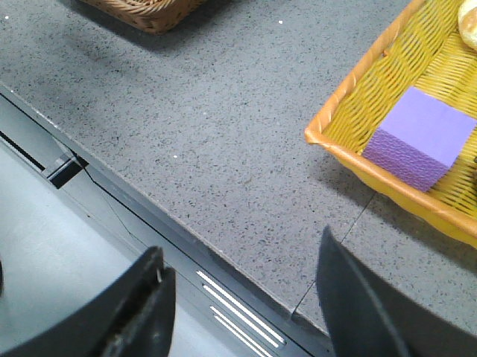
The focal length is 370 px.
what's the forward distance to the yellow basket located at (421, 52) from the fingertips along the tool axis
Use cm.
32.8 cm.
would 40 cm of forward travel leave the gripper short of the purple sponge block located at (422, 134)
No.
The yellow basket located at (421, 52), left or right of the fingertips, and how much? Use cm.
Right 19.7 cm.
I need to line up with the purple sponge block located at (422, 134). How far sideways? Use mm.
Right 141 mm.
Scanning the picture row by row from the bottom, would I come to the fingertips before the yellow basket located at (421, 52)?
Yes.
